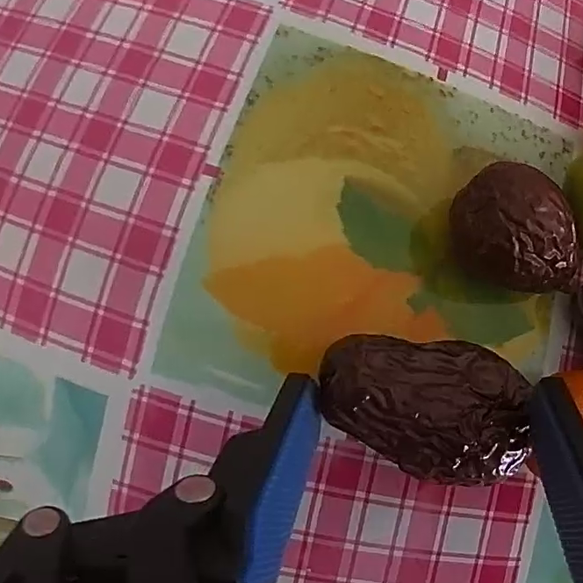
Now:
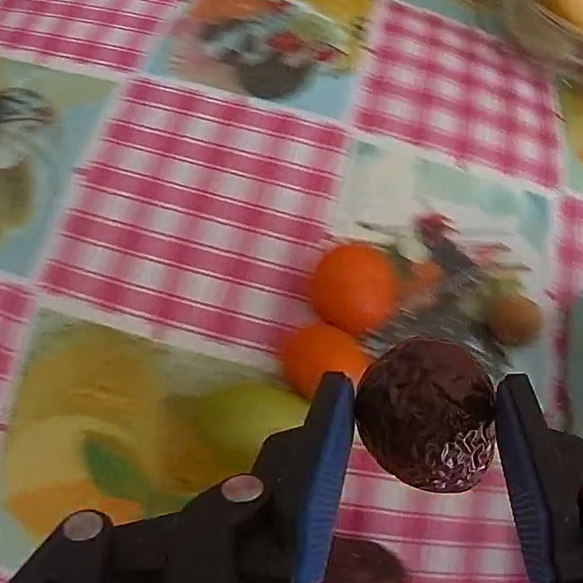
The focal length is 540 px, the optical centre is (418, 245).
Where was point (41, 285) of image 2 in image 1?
[283, 3]
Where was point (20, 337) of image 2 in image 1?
[249, 59]
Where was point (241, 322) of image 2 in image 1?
[529, 80]
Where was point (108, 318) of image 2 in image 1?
[376, 48]
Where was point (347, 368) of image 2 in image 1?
out of view
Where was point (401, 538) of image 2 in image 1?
out of view
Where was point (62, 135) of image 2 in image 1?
out of view
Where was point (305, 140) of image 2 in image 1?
out of view
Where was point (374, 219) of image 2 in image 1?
out of view
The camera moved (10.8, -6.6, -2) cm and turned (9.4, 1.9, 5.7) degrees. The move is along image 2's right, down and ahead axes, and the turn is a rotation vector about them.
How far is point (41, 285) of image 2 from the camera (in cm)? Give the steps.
Match in image 1: (283, 3)
Lens distortion: too large to triangulate
Depth by eye: about 19.6 cm
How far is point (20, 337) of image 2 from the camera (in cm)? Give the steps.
Match in image 1: (249, 59)
Lens distortion: too large to triangulate
Depth by eye: about 18.4 cm
